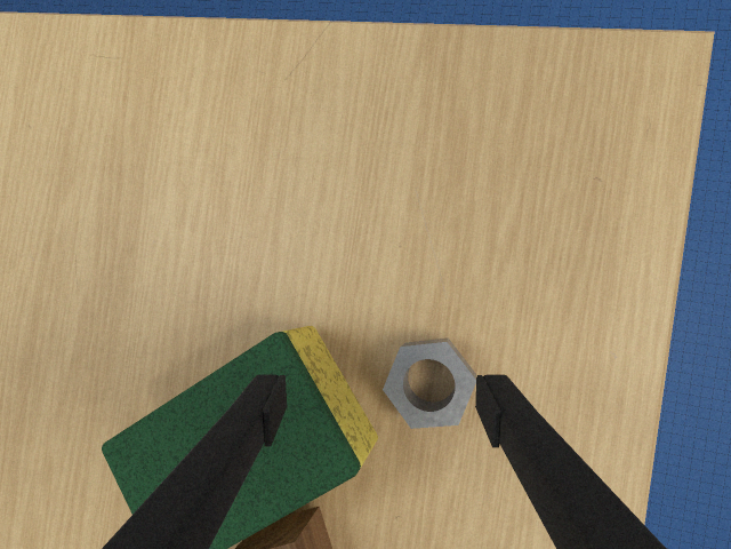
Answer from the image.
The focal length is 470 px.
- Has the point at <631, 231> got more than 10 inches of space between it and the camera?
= no
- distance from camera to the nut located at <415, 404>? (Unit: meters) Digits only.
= 0.186
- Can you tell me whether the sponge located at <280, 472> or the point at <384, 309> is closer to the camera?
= sponge located at <280, 472>
